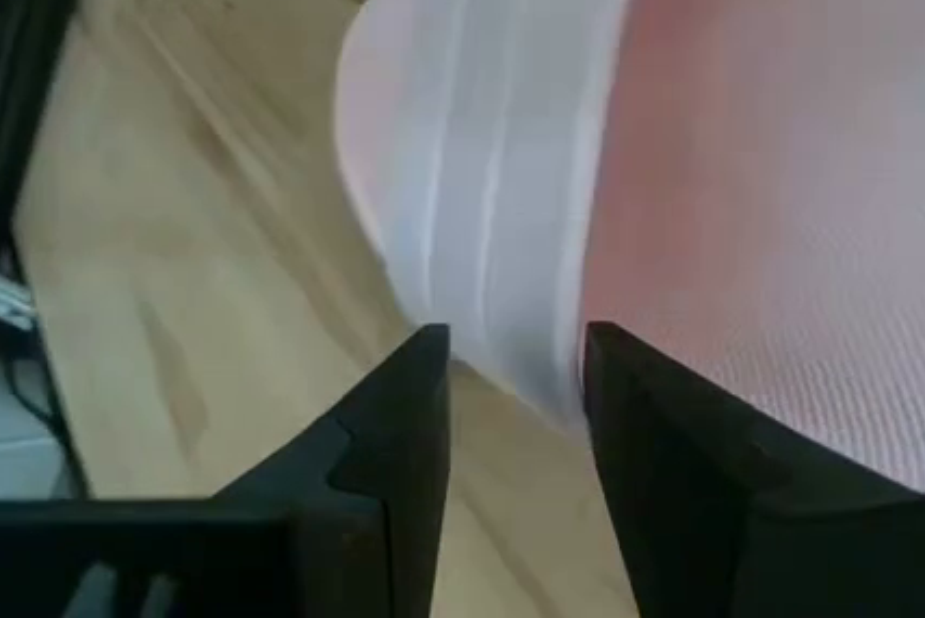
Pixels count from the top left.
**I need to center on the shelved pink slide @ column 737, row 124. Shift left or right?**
Right.

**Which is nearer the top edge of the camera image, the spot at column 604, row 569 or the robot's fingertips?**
The robot's fingertips are closer to the top edge than the spot at column 604, row 569.

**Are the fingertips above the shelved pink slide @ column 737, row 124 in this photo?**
No.

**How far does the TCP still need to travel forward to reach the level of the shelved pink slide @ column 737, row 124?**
50 millimetres along the approach axis.

